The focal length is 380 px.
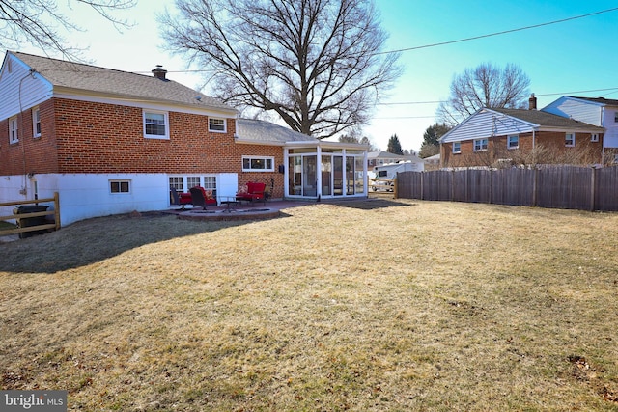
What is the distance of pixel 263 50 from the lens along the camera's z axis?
1233 inches

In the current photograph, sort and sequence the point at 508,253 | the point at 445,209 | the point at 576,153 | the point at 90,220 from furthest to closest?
the point at 576,153, the point at 445,209, the point at 90,220, the point at 508,253

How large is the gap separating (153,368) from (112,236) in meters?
6.91

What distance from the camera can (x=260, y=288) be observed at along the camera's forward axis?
556cm

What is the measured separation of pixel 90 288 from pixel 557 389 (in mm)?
6119

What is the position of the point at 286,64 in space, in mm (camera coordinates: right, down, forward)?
(-1928, -12063, 31906)

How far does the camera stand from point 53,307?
5.16 m

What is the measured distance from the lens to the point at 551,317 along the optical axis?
4.43 metres

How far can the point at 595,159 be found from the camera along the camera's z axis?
93.9ft

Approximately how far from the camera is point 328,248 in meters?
8.00

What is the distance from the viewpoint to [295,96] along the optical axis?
3228 cm

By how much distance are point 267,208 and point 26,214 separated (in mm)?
7236

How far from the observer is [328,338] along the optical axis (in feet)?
13.1

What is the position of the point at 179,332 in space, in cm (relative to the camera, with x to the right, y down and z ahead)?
(-145, 142, 420)

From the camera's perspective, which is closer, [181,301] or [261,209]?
[181,301]

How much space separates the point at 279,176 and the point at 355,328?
1574 cm

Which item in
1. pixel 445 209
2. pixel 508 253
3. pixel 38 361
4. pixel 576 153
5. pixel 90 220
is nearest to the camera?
pixel 38 361

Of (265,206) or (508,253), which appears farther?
(265,206)

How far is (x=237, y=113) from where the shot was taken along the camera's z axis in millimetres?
17469

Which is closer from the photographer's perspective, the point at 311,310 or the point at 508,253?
the point at 311,310

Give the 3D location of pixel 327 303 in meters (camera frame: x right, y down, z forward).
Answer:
(0.25, 1.28, 4.91)

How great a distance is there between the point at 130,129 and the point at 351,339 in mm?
13011

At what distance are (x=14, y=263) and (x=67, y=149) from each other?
5.91 m
